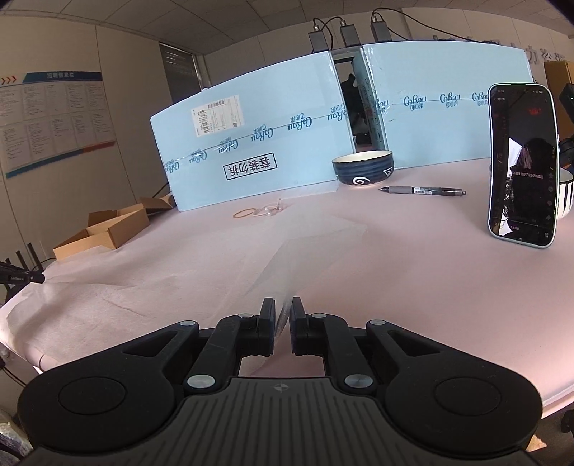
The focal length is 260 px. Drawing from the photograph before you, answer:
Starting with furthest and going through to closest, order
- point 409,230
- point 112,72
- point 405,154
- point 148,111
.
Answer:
point 148,111 > point 112,72 > point 405,154 > point 409,230

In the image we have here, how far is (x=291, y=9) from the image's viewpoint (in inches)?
106.79

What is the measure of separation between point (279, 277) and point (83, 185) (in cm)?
212.0

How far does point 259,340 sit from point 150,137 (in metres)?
3.002

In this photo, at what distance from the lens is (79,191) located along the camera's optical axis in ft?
5.267

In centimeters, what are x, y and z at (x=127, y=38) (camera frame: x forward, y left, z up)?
(201.3, 171.1, 229.3)

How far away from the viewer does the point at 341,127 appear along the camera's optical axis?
50.9 centimetres

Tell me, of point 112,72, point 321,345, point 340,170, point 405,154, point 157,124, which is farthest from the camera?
point 112,72

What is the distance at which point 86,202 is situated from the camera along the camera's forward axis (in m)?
1.678

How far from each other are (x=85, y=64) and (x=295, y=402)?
9.181 ft

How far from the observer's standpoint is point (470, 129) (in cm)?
44.5

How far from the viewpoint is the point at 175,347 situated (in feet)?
0.231

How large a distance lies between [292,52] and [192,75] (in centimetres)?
163.2

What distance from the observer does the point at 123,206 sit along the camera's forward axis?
208.3cm

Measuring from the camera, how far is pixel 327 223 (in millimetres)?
334

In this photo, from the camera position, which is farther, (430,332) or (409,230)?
(409,230)

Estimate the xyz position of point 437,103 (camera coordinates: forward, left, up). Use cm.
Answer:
(44.1, -33.6, 29.0)

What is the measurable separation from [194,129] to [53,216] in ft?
5.107

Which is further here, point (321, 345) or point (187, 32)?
point (187, 32)

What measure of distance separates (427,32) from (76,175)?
4.948 meters

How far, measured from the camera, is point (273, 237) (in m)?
0.341

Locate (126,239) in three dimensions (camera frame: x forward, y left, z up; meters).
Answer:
(0.569, 0.364, 0.001)
